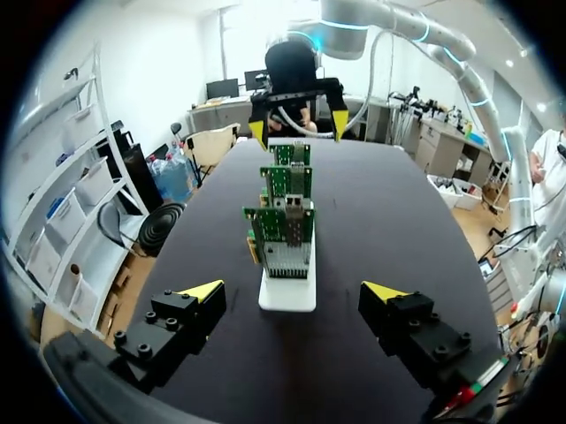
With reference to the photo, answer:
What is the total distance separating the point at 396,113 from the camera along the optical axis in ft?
6.46

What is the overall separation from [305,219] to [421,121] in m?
2.21

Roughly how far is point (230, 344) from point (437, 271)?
1.186 feet

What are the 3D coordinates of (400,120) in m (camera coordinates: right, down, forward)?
(1.474, -1.300, 1.973)

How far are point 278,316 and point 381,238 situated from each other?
0.755 ft

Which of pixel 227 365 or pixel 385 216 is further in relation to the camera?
pixel 385 216

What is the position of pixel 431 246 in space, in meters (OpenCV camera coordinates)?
(0.282, 0.061, 0.296)

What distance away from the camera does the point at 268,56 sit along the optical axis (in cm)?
18.0

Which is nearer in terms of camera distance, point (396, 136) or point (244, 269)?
point (244, 269)

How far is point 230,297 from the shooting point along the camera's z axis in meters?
0.25

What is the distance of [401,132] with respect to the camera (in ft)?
6.66

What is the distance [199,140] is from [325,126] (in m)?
1.69

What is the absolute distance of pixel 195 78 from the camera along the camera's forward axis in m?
2.09

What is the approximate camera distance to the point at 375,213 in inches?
14.59

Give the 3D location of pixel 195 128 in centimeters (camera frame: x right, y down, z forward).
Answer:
(-150.2, -137.3, 240.5)

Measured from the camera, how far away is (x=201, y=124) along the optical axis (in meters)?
2.48

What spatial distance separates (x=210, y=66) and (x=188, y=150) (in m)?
2.34

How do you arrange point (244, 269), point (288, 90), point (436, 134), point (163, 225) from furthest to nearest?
1. point (436, 134)
2. point (163, 225)
3. point (244, 269)
4. point (288, 90)

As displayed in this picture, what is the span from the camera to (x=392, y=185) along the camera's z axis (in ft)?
1.48

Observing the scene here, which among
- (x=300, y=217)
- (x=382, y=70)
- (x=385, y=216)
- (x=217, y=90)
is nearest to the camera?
(x=300, y=217)

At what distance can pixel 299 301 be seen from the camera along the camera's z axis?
23.7cm

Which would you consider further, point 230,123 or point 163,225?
point 230,123

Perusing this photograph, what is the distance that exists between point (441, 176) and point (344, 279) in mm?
2143
